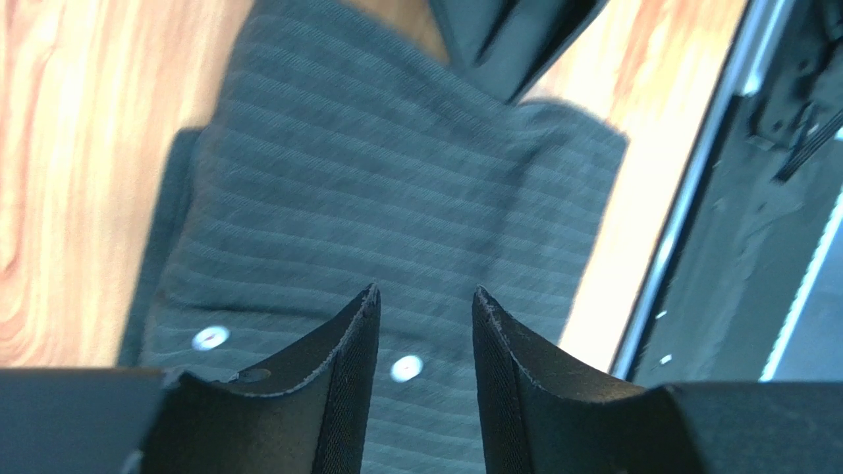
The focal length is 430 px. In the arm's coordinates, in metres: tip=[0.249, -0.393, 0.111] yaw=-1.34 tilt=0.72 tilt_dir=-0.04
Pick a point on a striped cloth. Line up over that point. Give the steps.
Striped cloth: pixel (396, 178)
Where the gripper would land: (397, 255)
Gap right in the picture ≈ 0.002 m
Gap up in the picture ≈ 0.038 m
Picture right, in the arm's axes = (cos(yaw), sin(yaw)) = (cos(-1.34), sin(-1.34)) = (0.229, -0.973)
Picture up, in the arm's axes = (-sin(yaw), cos(yaw)) = (0.973, 0.229)
Move = gap right * picture right + gap up * picture up = 0.002 * (0.229, -0.973) + 0.038 * (0.973, 0.229) = (0.037, 0.007) m
Target = tip + move = (0.249, -0.393) + (0.037, 0.007) = (0.286, -0.386) m
Distance to move = sqrt(0.037^2 + 0.007^2) = 0.038 m
Lined up to begin with (within 0.02 m)? 0.038 >= 0.02, so no
